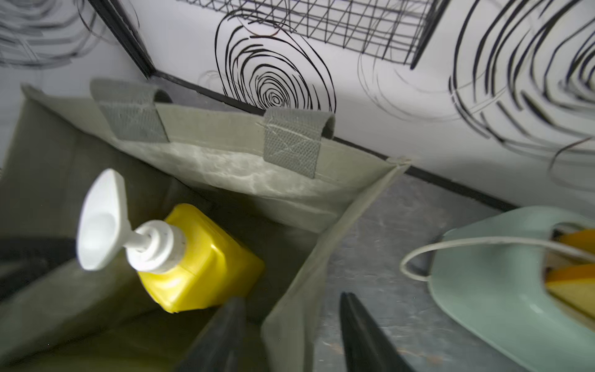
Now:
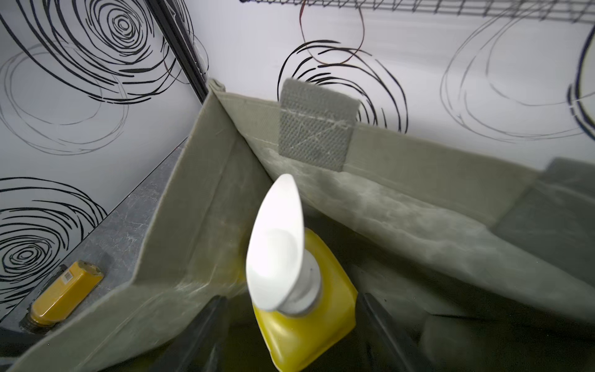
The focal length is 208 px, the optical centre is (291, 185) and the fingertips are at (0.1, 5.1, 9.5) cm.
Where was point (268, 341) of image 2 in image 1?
[154, 295]
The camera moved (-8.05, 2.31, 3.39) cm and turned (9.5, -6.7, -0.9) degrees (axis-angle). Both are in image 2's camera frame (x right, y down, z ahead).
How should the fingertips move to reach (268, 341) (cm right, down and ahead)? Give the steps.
In image 1: (154, 295)
Lens distortion: small
Corrected for the turn = (154, 295) rotated by (-9.5, 6.7, 0.9) degrees = (173, 331)
Shift in x = 173 − 268 = -95 px
Pixels from centre = 173 − 291 = -118 px
Depth = (focal length × move right − pixels from centre × move ahead) ÷ shift = (208 × (-8.05) − (-118) × 3.39) ÷ (-95) = (-1674.4 − (-400.02)) ÷ (-95) = -1274.38 ÷ (-95) = 13.4 cm
Right of the camera ≈ -1.4 cm
Down from the camera ≈ 9.4 cm
From the fingertips = (right, down, depth) − fingertips = (-1.4, 9.4, 13.4) − (0.1, 5.1, 9.5) = (-1.5, 4.3, 3.9) cm
Is that point where the fingertips would close? no
